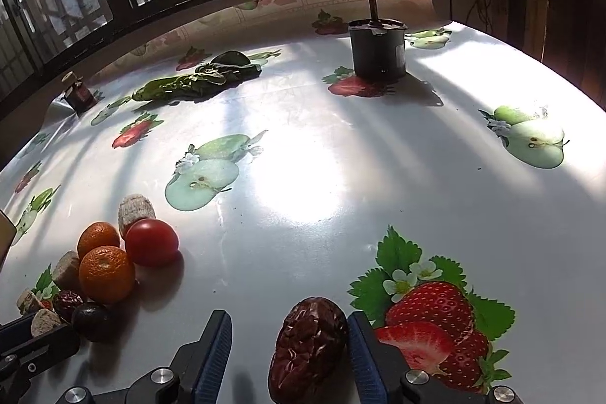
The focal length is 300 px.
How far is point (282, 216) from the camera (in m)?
0.179
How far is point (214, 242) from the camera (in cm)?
17.8
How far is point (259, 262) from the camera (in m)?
0.161
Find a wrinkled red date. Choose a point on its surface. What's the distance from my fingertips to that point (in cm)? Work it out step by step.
Where the fingertips would meet: pixel (288, 322), depth: about 12.9 cm
Wrinkled red date: pixel (311, 340), depth: about 10.4 cm
Forward = object depth - fingertip depth = 10.4 - 12.9 = -2.5 cm
Right of the fingertips: about 0.8 cm
Down from the fingertips: about 0.0 cm
Straight-line distance = sqrt(forward^2 + right^2 + down^2) = sqrt((-2.5)^2 + 0.8^2 + 0.0^2) = 2.6 cm
